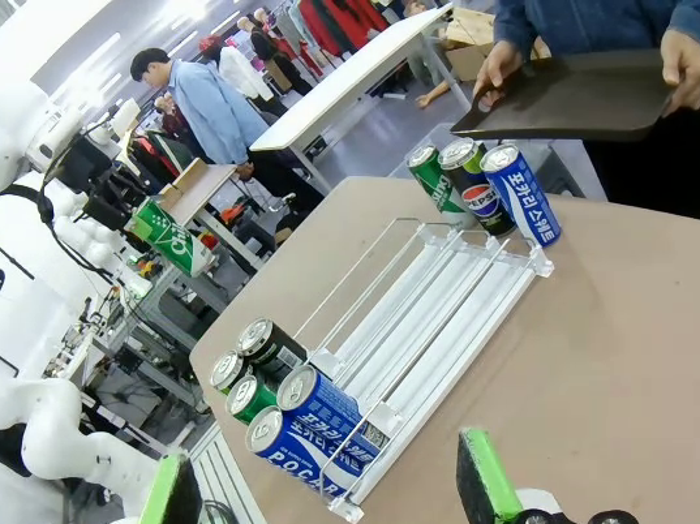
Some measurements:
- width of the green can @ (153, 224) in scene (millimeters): 45
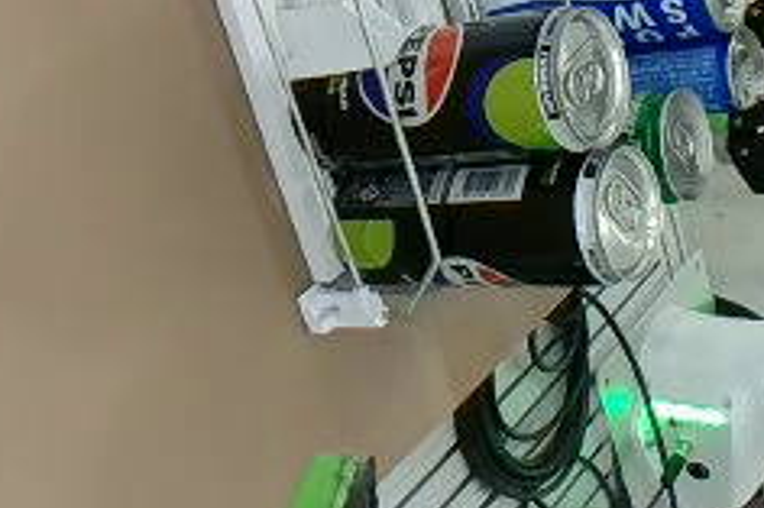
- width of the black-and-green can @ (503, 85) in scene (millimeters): 48
